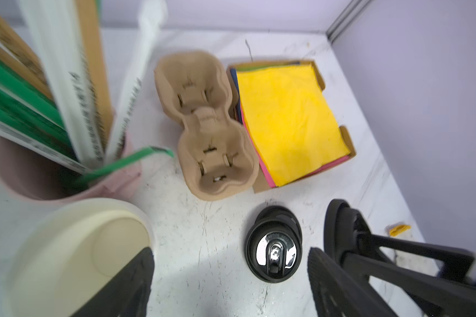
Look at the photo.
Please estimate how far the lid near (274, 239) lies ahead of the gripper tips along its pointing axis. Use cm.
Estimated 12.9 centimetres.

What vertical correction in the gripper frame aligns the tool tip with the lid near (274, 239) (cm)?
In the gripper's frame, the vertical correction needed to align with the lid near (274, 239) is 14.1 centimetres down.

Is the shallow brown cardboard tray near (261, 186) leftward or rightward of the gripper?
The shallow brown cardboard tray near (261, 186)? right.

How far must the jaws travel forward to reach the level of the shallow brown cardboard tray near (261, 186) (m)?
0.176 metres along the approach axis.

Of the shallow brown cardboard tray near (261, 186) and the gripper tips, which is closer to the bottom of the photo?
The gripper tips are nearer the bottom of the photo than the shallow brown cardboard tray near (261, 186).

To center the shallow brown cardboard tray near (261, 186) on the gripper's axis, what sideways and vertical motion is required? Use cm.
The gripper should go 4.3 centimetres right and 8.7 centimetres down.

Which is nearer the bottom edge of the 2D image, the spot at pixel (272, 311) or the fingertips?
The spot at pixel (272, 311) is nearer the bottom of the 2D image than the fingertips.

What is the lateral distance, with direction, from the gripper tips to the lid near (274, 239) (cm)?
My estimate is 5.9 centimetres right.

